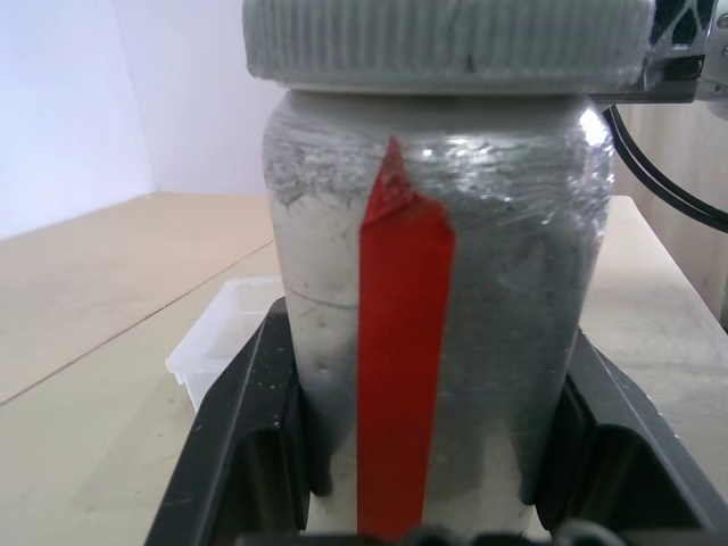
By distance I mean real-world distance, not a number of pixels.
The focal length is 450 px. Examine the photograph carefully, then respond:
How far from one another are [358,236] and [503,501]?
0.05 m

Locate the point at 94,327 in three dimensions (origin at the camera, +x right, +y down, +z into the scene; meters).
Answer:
(-0.203, 0.039, 0.335)

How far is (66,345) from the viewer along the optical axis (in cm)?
31.2

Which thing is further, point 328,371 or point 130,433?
point 130,433

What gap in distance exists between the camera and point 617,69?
0.180 ft

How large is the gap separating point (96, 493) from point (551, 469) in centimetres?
19.9

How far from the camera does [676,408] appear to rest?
8.56 inches

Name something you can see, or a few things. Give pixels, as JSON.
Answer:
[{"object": "box", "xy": [222, 334]}]

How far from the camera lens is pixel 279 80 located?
0.06 metres

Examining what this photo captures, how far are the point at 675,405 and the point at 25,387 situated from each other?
363mm

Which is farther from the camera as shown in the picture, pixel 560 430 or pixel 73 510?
pixel 73 510

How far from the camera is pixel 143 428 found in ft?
0.74

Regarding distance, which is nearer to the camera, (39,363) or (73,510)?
(73,510)

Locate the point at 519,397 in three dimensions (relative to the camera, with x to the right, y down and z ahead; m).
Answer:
(0.021, 0.016, 0.060)

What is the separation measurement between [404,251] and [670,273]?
0.38 meters

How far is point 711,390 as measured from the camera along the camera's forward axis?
22.6cm

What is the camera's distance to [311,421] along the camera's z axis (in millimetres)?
66

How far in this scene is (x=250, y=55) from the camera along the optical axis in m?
0.06
